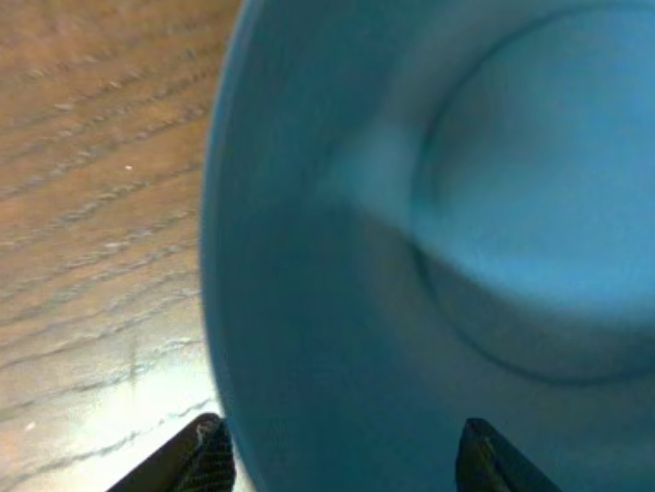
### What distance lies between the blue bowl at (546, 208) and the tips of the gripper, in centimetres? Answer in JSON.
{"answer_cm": 7.9}

